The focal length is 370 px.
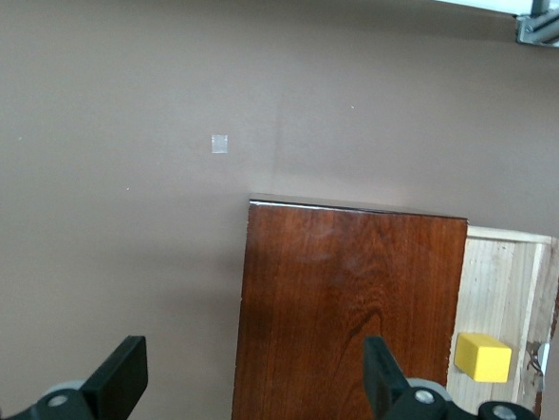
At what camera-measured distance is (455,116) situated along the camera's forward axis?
2.079 feet

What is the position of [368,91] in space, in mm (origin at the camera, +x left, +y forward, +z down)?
(-150, 618, -199)

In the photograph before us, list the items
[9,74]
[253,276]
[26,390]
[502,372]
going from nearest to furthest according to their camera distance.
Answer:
[253,276], [502,372], [9,74], [26,390]

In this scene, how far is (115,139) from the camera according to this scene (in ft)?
1.944

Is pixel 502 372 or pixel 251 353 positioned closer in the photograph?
pixel 251 353

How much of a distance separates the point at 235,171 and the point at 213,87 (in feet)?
0.460

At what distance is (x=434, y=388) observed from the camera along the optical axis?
15.0cm

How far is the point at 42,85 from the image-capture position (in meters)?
0.577

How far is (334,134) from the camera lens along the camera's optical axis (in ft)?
2.033

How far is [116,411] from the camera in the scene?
0.125 m

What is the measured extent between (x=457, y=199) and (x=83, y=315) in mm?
672

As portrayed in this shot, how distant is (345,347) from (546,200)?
1.627ft

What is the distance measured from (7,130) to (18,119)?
1.01 inches

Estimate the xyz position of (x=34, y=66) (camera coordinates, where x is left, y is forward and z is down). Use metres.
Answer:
(0.386, 0.573, -0.226)

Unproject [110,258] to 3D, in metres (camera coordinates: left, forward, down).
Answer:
(0.280, 0.606, 0.081)

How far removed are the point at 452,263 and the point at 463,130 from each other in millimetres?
312

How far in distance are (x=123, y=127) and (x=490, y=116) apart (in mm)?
622

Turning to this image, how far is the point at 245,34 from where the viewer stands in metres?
0.594

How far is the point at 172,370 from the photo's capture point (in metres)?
0.627

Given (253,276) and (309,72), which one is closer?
(253,276)

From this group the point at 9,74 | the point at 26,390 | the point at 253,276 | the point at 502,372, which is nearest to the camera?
the point at 253,276

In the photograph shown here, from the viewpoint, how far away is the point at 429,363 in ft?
1.435

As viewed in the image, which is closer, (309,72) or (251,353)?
(251,353)
